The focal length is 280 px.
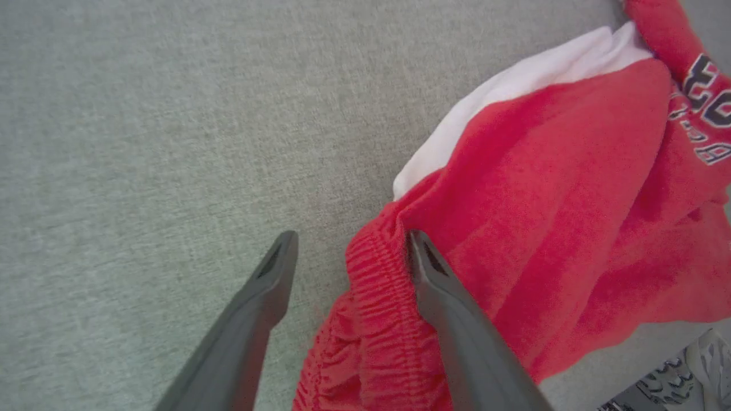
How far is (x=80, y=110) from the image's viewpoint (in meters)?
0.11

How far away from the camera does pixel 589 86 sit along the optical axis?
139 millimetres

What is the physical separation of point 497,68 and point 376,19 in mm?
65

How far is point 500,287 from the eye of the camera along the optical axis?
0.354 feet

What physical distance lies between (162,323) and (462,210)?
125 millimetres

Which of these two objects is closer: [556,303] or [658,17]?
[556,303]

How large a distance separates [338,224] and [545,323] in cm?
9.2

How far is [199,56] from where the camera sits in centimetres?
11.6

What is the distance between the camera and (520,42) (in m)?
0.15

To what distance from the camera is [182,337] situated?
10.5 cm

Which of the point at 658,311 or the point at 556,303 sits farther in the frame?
the point at 658,311

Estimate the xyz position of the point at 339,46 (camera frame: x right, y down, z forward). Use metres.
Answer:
(-0.011, -0.069, 0.128)

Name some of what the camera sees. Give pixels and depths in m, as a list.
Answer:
- garment [542, 200]: 0.111 m
- gathered elastic waistband [370, 319]: 0.097 m

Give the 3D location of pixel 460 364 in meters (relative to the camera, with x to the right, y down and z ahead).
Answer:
(0.021, 0.037, 0.061)

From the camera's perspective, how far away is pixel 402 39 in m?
0.13

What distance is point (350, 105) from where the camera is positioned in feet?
0.41

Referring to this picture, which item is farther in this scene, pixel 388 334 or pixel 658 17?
pixel 658 17

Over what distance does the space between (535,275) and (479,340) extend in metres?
0.07
